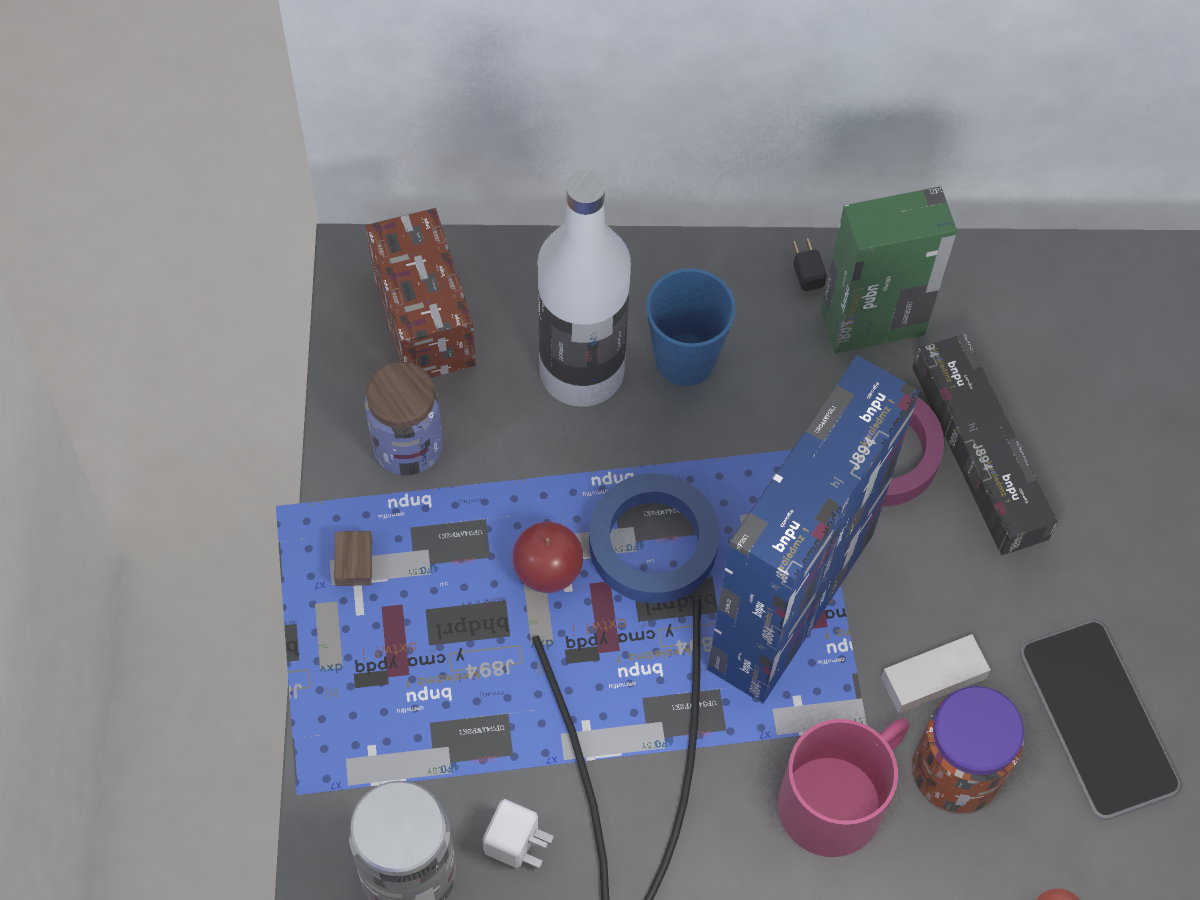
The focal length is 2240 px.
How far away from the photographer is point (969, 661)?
1853mm

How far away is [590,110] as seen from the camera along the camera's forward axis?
1.99 metres

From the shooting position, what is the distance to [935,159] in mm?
2066

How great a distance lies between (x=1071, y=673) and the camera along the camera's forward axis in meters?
1.86

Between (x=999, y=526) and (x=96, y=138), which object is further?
(x=96, y=138)

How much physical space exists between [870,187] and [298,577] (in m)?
0.66

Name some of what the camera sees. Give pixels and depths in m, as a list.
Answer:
- mug (839, 785): 1.823 m
- box (984, 445): 1.919 m

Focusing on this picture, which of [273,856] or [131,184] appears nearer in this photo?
[273,856]

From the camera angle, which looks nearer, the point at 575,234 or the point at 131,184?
the point at 575,234

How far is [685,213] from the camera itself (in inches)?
84.68

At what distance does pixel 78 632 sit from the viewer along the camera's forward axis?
2.53 m

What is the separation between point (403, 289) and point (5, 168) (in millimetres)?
1295

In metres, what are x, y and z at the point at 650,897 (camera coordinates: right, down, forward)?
(0.040, 0.356, 1.777)

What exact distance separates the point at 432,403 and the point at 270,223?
1.21 m

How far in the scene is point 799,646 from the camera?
1869mm

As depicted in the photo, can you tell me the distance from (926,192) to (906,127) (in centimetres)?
17.6

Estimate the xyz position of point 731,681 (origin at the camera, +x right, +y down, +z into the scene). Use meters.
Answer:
(0.109, 0.192, 1.855)

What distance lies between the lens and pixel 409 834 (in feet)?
5.45
